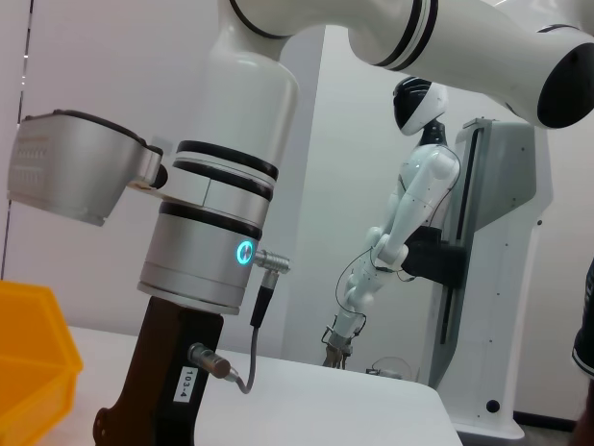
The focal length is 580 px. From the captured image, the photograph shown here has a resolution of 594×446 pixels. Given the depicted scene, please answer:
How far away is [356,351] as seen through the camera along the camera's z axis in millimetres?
2334

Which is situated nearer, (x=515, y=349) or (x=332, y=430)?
(x=332, y=430)

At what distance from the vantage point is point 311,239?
2.483 metres

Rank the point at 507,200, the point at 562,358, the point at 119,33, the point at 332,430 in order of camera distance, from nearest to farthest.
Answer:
the point at 332,430 < the point at 119,33 < the point at 507,200 < the point at 562,358

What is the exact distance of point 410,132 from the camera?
2001 mm

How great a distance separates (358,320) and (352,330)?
1.91 inches

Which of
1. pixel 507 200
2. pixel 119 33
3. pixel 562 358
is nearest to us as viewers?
pixel 119 33

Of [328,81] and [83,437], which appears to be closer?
[83,437]

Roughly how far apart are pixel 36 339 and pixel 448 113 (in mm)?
2312

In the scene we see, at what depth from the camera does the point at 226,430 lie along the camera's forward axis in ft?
1.737

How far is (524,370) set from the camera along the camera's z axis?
2.854m

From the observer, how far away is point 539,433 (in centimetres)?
282.8

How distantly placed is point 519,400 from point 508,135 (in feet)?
5.066

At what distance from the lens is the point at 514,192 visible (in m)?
1.915

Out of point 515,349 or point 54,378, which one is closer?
point 54,378

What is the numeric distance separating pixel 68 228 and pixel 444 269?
1406 millimetres

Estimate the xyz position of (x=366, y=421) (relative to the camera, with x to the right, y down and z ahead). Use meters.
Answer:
(0.070, 0.201, 0.597)

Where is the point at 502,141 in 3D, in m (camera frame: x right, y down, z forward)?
(0.660, -0.262, 1.908)

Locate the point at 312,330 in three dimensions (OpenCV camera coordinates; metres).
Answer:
(0.068, 0.460, 2.508)

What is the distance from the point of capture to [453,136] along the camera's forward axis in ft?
8.184

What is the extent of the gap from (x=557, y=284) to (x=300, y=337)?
1228 mm

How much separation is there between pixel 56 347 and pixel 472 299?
5.549 ft

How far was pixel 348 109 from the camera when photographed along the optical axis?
96.48 inches
